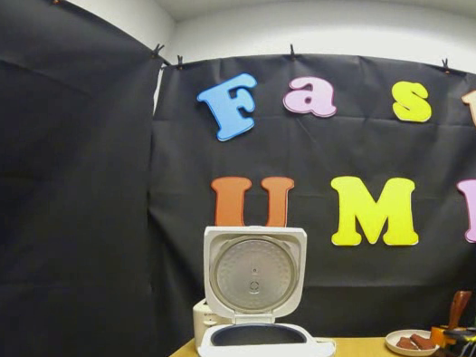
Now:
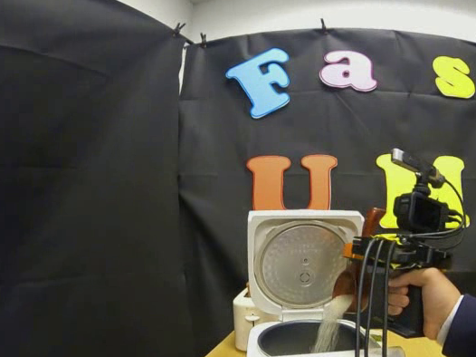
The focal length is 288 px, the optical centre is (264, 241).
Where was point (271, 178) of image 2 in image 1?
[232, 197]
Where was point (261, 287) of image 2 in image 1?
[216, 294]
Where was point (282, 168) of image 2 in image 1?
[244, 188]
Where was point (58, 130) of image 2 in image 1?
[42, 144]
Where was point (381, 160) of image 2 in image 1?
[335, 182]
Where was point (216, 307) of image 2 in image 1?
[178, 313]
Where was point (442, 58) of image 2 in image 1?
[402, 83]
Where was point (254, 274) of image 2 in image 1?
[210, 282]
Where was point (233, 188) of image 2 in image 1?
[198, 205]
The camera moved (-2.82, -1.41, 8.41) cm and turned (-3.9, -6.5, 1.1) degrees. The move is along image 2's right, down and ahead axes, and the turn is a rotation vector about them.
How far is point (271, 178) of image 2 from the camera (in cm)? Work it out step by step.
In image 1: (232, 197)
Lens distortion: too large to triangulate
Depth: about 96.2 cm
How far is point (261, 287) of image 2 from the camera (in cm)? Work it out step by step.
In image 1: (216, 294)
Lens distortion: too large to triangulate
Depth: about 58.6 cm
